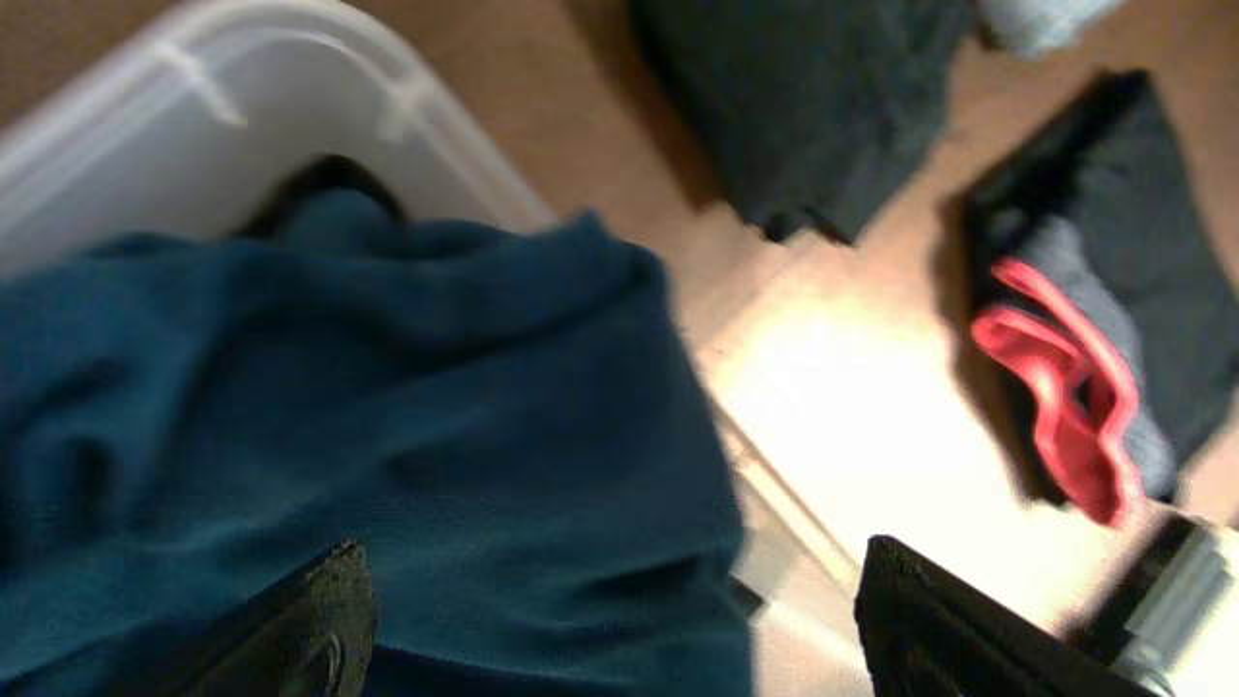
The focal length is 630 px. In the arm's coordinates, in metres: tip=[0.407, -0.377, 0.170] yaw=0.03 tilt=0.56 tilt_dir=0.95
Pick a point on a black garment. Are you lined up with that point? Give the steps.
Black garment: at (802, 78)
Where the gripper would land: (466, 422)
Offset right in the picture: about 0.135 m
Offset up in the picture: about 0.148 m
Picture right, in the arm's axes = (cos(yaw), sin(yaw)) = (cos(0.03), sin(0.03)) = (1.000, 0.030)
Picture up, in the arm's axes = (-sin(yaw), cos(yaw)) = (-0.030, 1.000)
Move = offset right * picture right + offset up * picture up = 0.135 * (1.000, 0.030) + 0.148 * (-0.030, 1.000) = (0.131, 0.152) m
Target = tip + move = (0.407, -0.377) + (0.131, 0.152) = (0.538, -0.225) m
Distance to move = sqrt(0.131^2 + 0.152^2) = 0.201 m
Lined up (within 0.02 m)? 0.201 >= 0.02, so no
